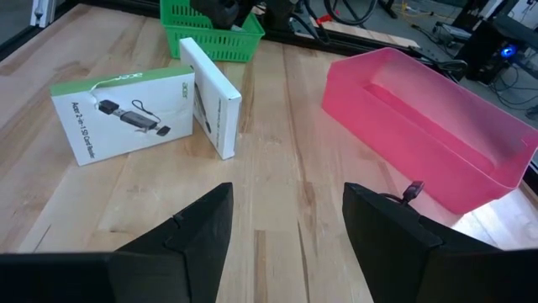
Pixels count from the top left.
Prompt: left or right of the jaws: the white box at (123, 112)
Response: To bring the tool in line with the white box at (123, 112), nudge it left.

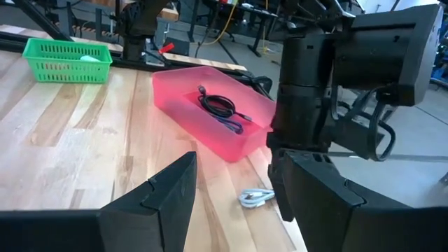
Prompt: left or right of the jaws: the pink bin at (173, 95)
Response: To bring the tool in line with the pink bin at (173, 95), nudge it left.

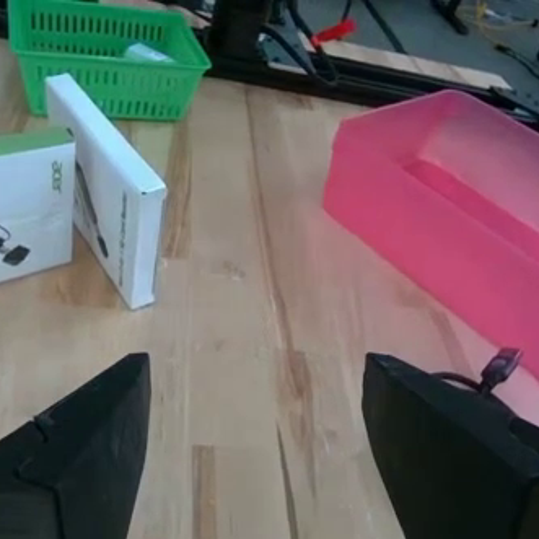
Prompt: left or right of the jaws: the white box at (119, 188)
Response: To bring the tool in line with the white box at (119, 188), nudge it left.

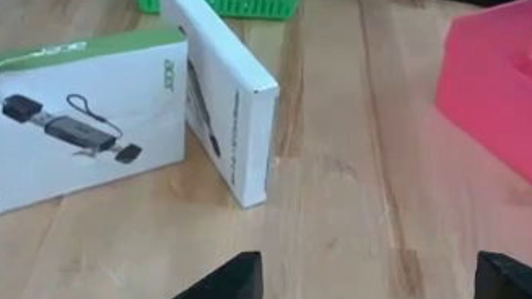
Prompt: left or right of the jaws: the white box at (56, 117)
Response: To bring the tool in line with the white box at (56, 117), nudge it left.

